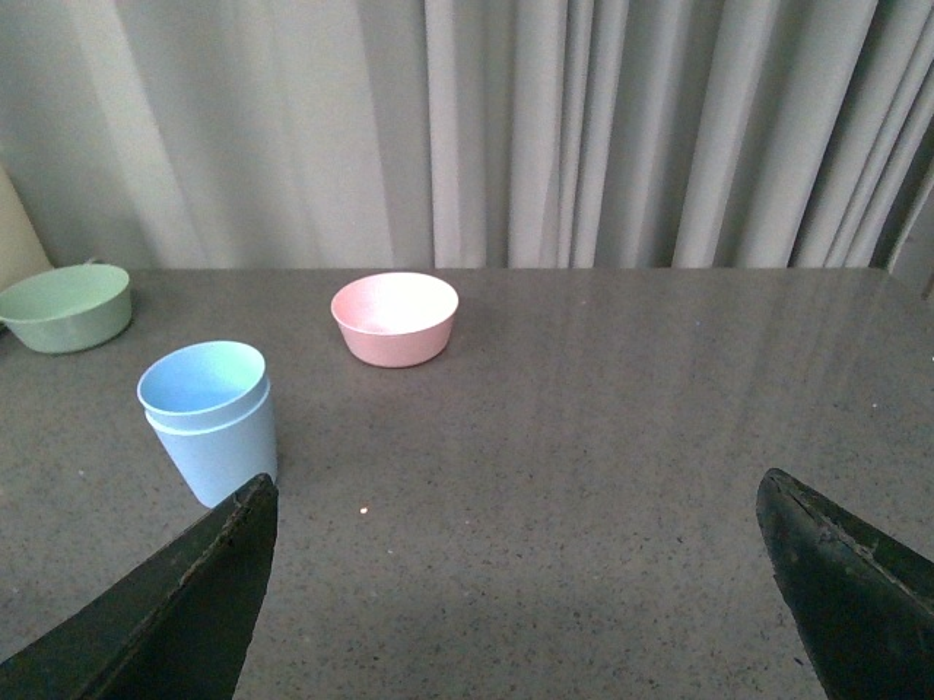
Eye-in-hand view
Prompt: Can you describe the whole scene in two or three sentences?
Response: A dark, speckled tabletop stretches back to a pale grey curtain. A light blue cup-shaped item, a pink bowl-like container and a green one sit on the left and towards the back, while the right side of the table is mostly empty. Two dark gripper fingers come in from the bottom corners.

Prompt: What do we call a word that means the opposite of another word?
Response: It is called an antonym.

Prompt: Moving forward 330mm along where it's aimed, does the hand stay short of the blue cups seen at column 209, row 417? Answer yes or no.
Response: no

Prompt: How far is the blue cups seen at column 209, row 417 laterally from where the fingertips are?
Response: 163mm left

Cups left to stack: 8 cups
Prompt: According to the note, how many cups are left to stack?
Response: 8 cups

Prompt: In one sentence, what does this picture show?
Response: A gripper's two dark fingers reach over a speckled dark table that holds light blue, pink and green containers in front of a pale curtain.

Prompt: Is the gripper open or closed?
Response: It is open

